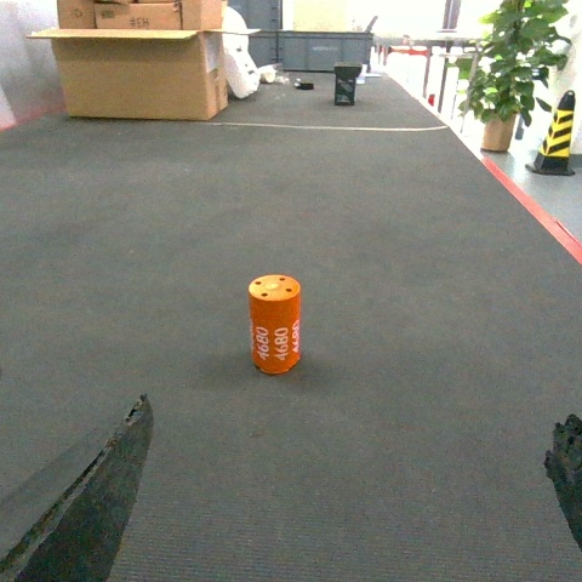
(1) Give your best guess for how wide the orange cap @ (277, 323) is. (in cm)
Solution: 4.3 cm
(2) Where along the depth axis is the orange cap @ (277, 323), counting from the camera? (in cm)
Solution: 41.5 cm
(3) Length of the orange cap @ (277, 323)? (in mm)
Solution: 91 mm
